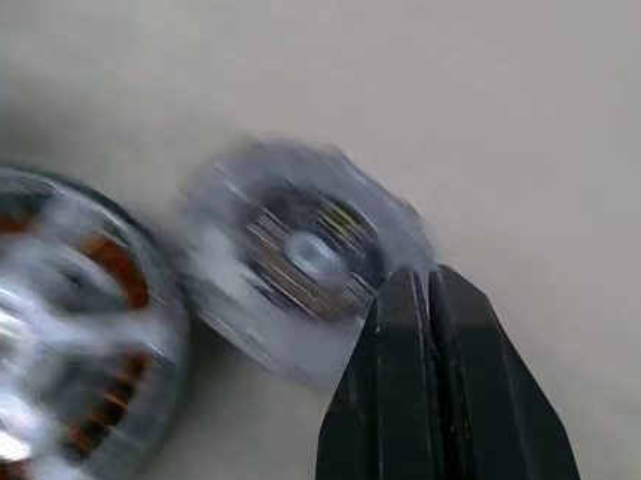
Depth comparison of the point at 365,182 and the point at 481,311: the farther is the point at 365,182.
The distance between the lens and the point at 210,287 is six inches.
From where the picture was taken, the point at 234,287 is about six inches away.
The Euclidean distance from the point at 555,455 to the point at 365,182 measures four inches.
The point at 305,182 lies at roughly six inches from the camera.
